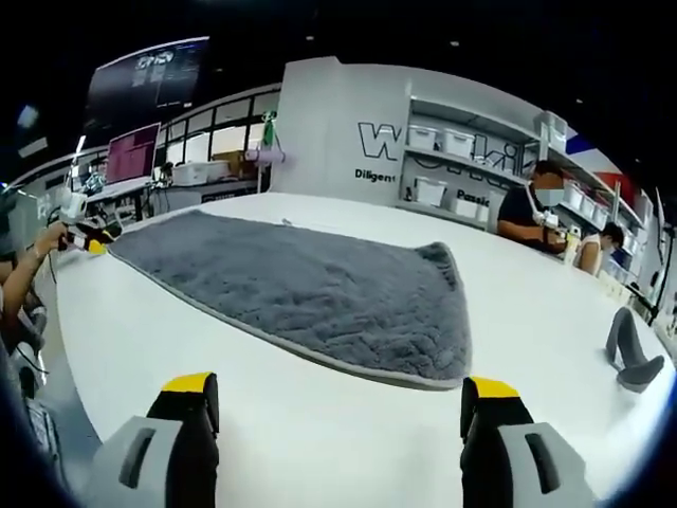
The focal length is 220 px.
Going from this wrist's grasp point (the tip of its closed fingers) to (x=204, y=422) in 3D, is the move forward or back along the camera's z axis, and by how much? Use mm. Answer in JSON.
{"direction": "back", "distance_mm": 69}

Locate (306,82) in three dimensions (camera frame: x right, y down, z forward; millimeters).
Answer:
(-443, -2497, 2103)

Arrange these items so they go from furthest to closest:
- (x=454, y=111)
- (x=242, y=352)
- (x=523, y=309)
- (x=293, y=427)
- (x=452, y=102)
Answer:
(x=452, y=102) → (x=454, y=111) → (x=523, y=309) → (x=242, y=352) → (x=293, y=427)

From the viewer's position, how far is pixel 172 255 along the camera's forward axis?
290 millimetres

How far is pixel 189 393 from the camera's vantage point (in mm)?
71

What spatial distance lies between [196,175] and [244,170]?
743 mm

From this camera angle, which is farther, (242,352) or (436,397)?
(242,352)

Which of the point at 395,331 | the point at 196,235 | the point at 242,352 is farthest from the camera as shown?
the point at 196,235

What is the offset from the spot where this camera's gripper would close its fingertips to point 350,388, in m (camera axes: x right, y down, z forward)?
(-0.004, 0.029, 0.019)

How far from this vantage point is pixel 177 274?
9.66 inches

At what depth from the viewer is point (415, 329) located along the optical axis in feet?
0.652

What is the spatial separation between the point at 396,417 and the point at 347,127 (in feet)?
9.689

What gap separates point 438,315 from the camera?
220mm

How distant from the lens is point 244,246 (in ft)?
1.197

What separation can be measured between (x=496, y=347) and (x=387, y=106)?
2917 millimetres

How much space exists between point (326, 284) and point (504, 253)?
631 mm

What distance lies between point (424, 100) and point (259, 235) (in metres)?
2.157

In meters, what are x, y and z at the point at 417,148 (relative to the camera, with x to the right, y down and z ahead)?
(0.726, -1.167, 1.778)

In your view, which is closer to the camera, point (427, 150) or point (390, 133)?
point (427, 150)

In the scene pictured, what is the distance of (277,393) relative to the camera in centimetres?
13.4

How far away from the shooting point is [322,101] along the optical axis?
222.8cm

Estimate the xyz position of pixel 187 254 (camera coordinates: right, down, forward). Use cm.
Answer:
(-24.9, -3.0, 30.4)

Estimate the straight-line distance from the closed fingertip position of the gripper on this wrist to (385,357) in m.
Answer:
0.050

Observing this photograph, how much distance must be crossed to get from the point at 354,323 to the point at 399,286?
0.359ft

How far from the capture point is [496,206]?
1208 mm

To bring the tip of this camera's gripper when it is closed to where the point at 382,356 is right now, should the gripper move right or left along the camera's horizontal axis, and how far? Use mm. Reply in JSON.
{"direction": "right", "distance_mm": 23}

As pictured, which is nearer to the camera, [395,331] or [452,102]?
[395,331]
